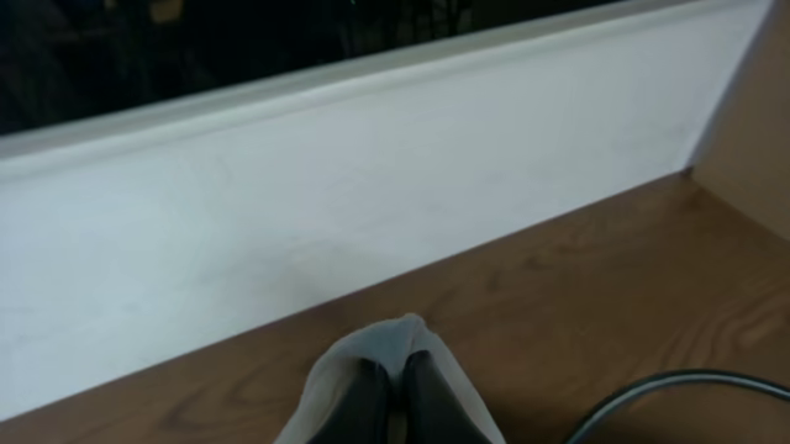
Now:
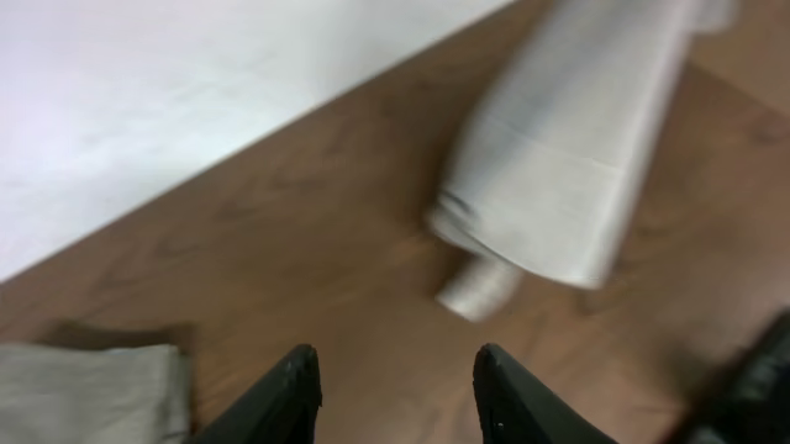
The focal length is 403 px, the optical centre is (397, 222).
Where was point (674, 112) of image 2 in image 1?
out of view
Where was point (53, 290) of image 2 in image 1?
[123, 413]
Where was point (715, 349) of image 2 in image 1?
out of view
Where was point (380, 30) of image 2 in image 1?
[499, 206]
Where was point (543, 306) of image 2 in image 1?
out of view
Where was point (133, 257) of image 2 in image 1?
[206, 395]
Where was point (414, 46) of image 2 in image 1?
[529, 222]
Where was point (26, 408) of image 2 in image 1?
out of view
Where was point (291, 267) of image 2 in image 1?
out of view
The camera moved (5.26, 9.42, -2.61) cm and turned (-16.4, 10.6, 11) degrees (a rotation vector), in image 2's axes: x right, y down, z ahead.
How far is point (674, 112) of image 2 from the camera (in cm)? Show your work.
Same point in image 1: out of view, so can't triangulate
Estimated depth ≈ 72.6 cm
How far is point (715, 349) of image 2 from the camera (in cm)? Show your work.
Same point in image 1: out of view, so can't triangulate
Estimated depth ≈ 52.2 cm
